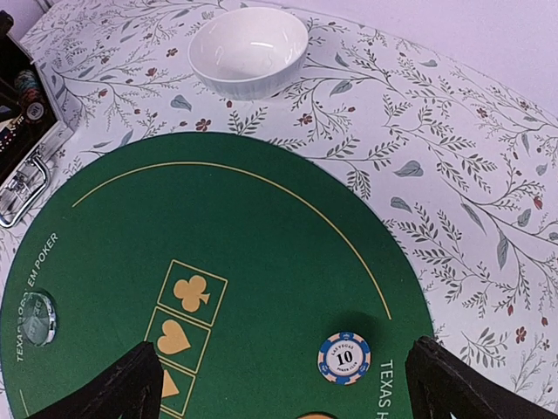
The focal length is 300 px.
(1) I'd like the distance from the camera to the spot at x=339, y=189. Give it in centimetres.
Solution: 26.6 cm
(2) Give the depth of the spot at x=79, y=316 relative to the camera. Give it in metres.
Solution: 0.236 m
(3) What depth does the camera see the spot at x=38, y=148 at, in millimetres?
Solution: 274 mm
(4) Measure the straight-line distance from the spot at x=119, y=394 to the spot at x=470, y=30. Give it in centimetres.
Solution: 44.2 cm
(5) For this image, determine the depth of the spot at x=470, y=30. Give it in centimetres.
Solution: 26.9 cm
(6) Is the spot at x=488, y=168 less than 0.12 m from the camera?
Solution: no
